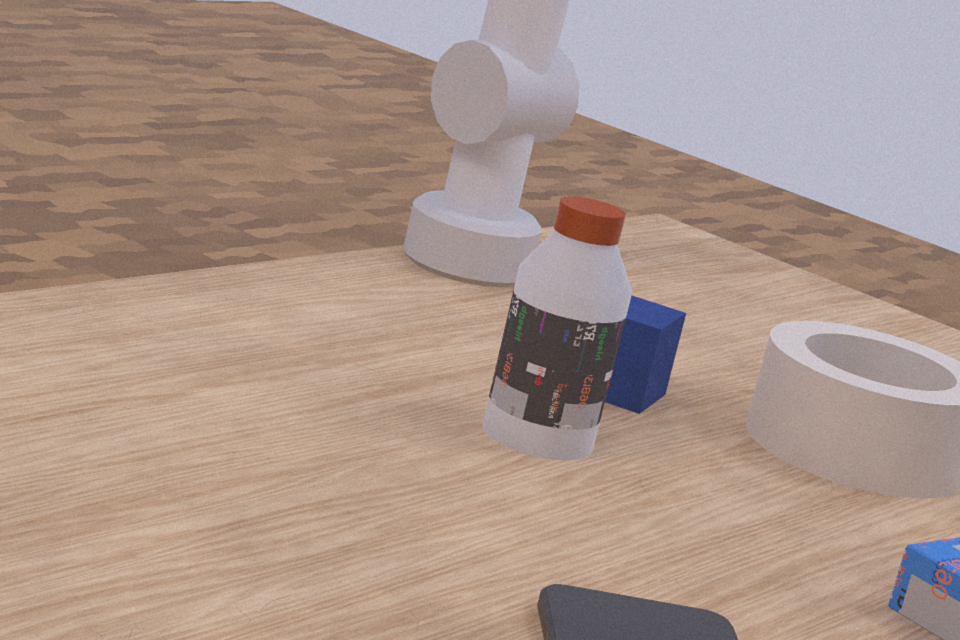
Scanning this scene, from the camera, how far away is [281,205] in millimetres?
4762

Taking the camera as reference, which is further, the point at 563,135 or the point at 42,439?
the point at 563,135

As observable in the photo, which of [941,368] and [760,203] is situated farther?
[760,203]

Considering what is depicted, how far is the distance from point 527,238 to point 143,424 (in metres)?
0.363

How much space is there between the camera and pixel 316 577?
31.33 inches

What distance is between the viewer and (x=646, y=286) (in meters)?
1.288

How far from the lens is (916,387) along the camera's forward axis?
3.585 ft

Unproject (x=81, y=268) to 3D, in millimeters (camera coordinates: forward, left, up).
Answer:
(4027, 741, 96)

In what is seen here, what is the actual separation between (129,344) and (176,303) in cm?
7.5

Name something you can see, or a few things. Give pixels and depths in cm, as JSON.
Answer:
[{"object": "bottle", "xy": [561, 336], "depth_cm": 95.2}]

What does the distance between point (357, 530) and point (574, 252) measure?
0.178m

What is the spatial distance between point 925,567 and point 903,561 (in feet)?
0.037

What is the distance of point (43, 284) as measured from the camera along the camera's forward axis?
153.16 inches

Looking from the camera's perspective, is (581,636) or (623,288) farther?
(623,288)

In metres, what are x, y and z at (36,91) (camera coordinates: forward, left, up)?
(5.274, 1.079, 0.556)

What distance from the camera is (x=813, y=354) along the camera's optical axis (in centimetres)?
104.7

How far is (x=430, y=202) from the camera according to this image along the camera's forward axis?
4.008ft

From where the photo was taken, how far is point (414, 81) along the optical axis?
6.428 metres
